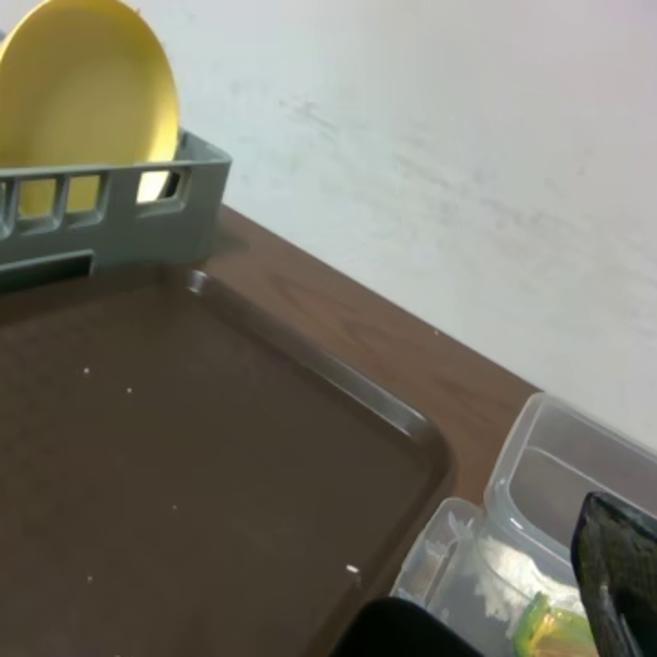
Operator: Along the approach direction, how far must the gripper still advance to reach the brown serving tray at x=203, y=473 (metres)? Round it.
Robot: 0.20 m.
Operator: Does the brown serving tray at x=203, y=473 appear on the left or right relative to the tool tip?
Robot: Left.
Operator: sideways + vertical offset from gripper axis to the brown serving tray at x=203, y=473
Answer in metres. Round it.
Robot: Left by 0.04 m, down by 0.15 m.
